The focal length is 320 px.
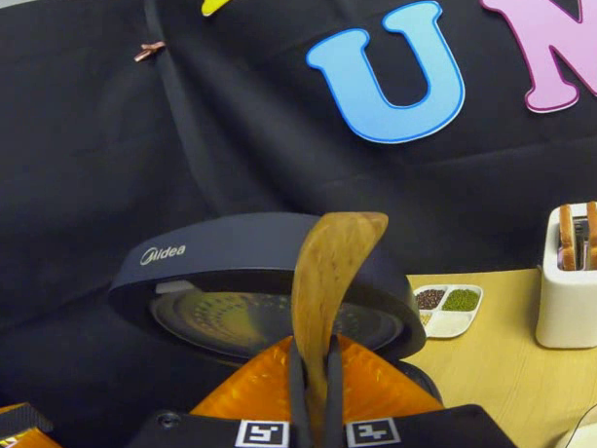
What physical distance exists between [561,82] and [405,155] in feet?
1.278

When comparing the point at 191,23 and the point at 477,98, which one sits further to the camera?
the point at 191,23

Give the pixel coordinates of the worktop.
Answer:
(564, 383)

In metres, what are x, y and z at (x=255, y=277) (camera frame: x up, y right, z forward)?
(-0.028, -0.020, 0.141)

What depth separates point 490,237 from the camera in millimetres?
615

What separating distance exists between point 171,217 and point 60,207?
36.7 centimetres

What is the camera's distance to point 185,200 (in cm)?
92.1

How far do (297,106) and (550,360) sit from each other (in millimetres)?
792

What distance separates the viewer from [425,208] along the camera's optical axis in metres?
0.653

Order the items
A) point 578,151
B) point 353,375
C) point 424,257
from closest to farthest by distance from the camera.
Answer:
point 353,375 → point 578,151 → point 424,257

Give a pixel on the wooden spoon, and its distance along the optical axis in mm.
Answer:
(330,276), 119 mm

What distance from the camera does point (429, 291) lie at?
63.1 centimetres

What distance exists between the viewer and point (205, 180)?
944mm

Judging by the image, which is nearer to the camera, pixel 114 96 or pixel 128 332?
pixel 114 96

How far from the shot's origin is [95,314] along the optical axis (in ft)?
2.789

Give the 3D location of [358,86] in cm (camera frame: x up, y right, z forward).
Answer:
(32.4, 12.5, 58.7)

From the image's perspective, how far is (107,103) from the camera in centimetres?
73.3

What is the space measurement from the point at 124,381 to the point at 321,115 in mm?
1176

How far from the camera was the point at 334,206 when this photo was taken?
748 millimetres
